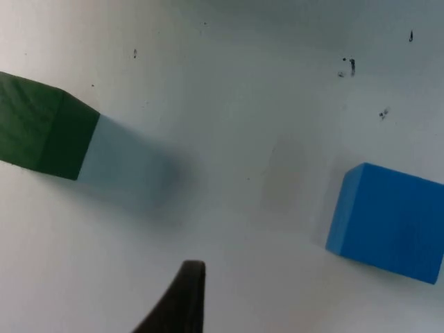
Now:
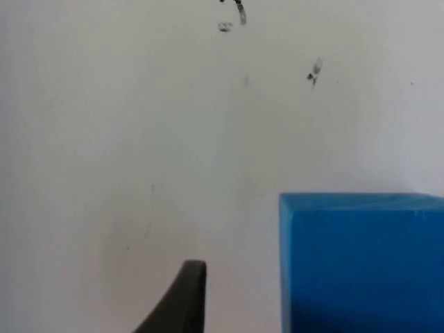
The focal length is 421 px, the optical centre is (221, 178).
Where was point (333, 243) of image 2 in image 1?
[380, 184]
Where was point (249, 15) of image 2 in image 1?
[356, 72]
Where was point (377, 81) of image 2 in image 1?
[417, 128]
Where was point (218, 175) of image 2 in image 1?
[312, 152]
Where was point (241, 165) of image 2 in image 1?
[327, 151]
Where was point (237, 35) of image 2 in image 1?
[346, 80]
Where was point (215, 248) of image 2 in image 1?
[298, 192]
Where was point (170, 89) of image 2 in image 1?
[299, 97]
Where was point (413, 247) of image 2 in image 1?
[418, 196]
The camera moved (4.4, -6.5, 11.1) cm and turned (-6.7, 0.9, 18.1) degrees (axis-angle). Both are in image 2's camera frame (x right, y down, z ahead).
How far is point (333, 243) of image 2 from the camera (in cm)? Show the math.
Match in image 1: (380, 184)
Lens distortion: small
Corrected for the turn = (380, 184) rotated by (6.7, -0.9, -18.1) degrees = (361, 86)
Parallax in y = 86 − 243 = -157 px
Pixels from centre = 86 − 178 = -92 px
Depth = (focal length × move down − pixels from centre × move ahead) ÷ parallax = (421 × (-6.5) − (-92) × 11.1) ÷ (-157) = (-2736.5 − (-1021.2)) ÷ (-157) = -1715.3 ÷ (-157) = 10.9 cm
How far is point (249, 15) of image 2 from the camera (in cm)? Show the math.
Match in image 1: (356, 72)
Lens distortion: small
Corrected for the turn = (356, 72) rotated by (6.7, -0.9, -18.1) degrees = (306, -19)
Parallax in x = 306 − 249 = 57 px
Pixels from centre = 306 − 221 = 85 px
Depth = (focal length × move right − pixels from centre × move ahead) ÷ parallax = (421 × 4.4 − 85 × 11.1) ÷ 57 = (1852.4 − 943.5) ÷ 57 = 908.9 ÷ 57 = 15.9 cm
